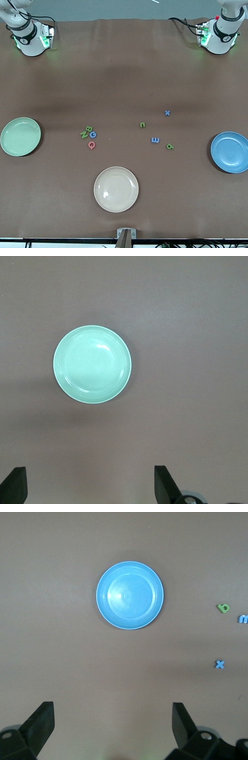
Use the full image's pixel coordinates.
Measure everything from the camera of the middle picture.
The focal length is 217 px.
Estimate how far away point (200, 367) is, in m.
0.562
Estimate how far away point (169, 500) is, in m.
0.113
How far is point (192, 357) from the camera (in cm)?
55.8
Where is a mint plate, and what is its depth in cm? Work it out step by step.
Position in the image: (92, 364)
Edges: (92, 325), (92, 404)
Span in the image = 404 − 325 = 79 px
Physical span ≈ 20.0 cm
Distance = focal length × physical span ÷ span in the image = 217 × 20.0 ÷ 79 = 54.9 cm
